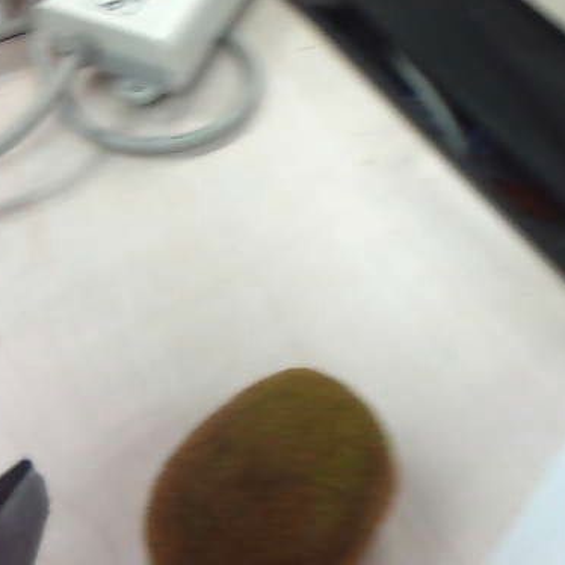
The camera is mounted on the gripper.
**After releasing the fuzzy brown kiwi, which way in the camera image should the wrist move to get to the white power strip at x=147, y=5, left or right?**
left

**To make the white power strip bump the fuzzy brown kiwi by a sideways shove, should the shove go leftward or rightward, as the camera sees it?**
rightward

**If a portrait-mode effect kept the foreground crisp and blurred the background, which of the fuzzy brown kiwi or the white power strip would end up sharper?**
the fuzzy brown kiwi

